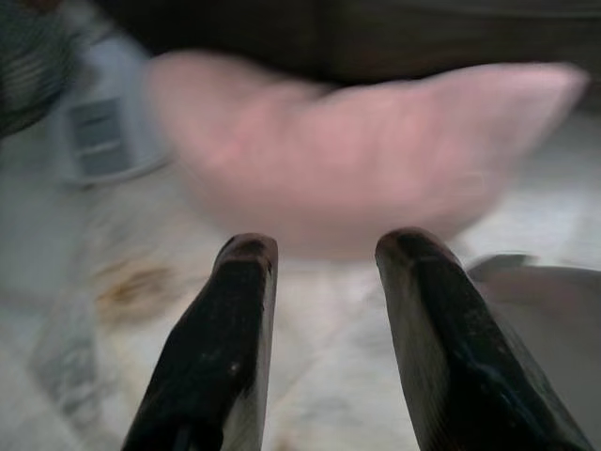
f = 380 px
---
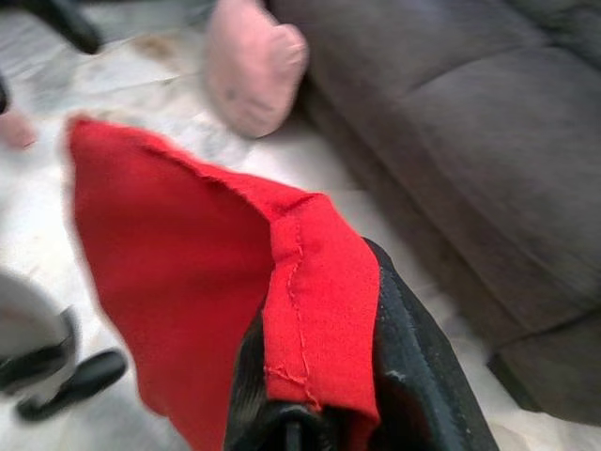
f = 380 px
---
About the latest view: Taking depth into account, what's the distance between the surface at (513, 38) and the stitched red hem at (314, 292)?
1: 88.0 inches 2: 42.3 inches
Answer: 2
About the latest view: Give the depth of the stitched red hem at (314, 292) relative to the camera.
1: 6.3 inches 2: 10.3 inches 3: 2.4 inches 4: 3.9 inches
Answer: 3
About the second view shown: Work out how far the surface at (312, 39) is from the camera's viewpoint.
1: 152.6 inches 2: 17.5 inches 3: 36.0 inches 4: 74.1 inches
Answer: 3
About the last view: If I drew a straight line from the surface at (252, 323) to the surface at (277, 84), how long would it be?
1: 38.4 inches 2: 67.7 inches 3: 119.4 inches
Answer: 1
